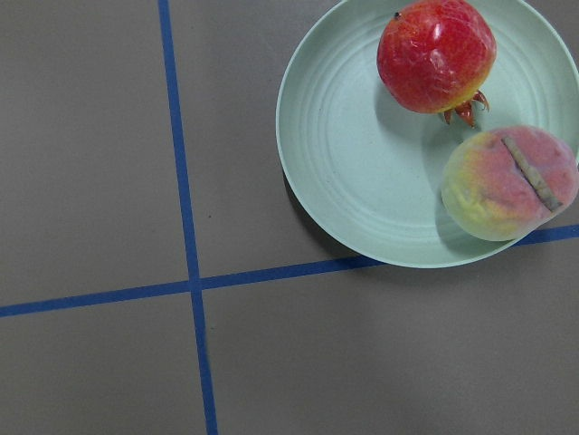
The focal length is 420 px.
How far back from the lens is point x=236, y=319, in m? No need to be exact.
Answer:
0.36 m
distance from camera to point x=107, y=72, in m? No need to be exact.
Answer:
0.39 m
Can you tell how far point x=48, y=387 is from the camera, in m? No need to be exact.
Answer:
0.39 m
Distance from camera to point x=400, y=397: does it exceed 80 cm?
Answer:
nope
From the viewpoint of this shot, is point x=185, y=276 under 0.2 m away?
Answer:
nope
